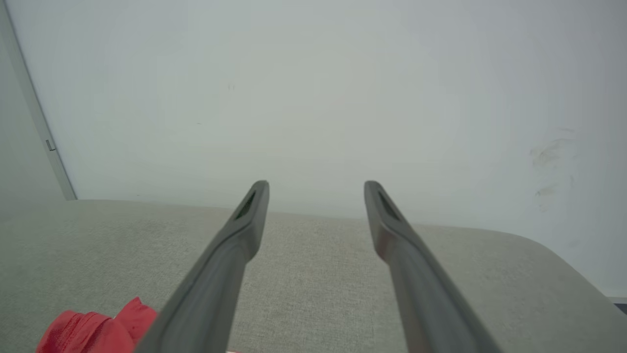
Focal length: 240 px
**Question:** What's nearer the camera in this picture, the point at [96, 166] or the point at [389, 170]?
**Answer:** Should be the point at [389, 170].

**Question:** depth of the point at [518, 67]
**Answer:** 464 millimetres, roughly.

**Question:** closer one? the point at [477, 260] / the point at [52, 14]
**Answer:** The point at [477, 260].

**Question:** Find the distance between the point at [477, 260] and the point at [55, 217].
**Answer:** They're about 807 millimetres apart.

